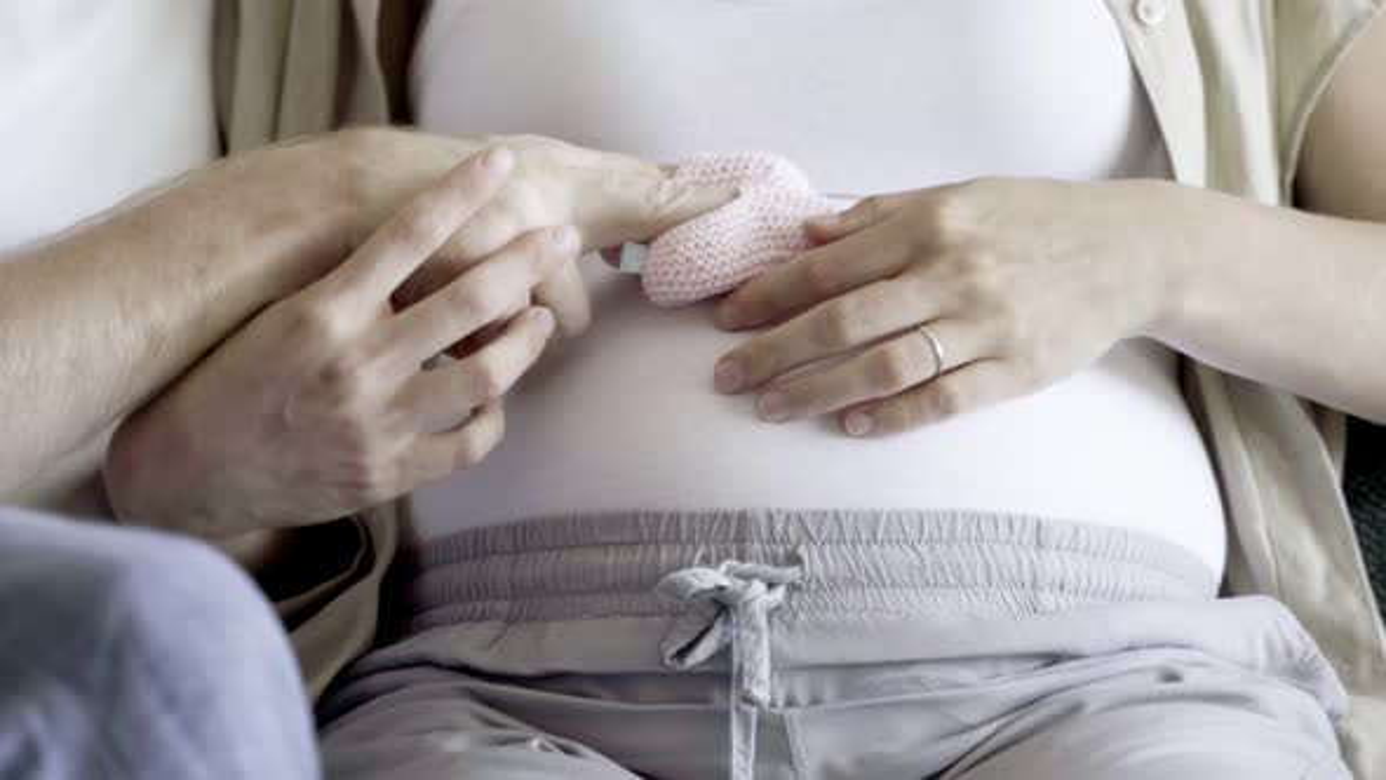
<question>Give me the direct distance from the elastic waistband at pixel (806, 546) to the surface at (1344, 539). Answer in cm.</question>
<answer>29.8 centimeters.</answer>
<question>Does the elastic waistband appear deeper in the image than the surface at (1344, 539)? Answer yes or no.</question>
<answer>No.</answer>
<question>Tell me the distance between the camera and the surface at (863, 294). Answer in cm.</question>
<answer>98.0 centimeters.</answer>
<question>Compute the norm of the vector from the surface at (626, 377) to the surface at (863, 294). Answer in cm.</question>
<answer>10.6 centimeters.</answer>
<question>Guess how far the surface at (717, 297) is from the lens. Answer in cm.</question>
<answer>102.3 centimeters.</answer>
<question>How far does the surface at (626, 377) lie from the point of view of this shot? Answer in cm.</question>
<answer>100.7 centimeters.</answer>
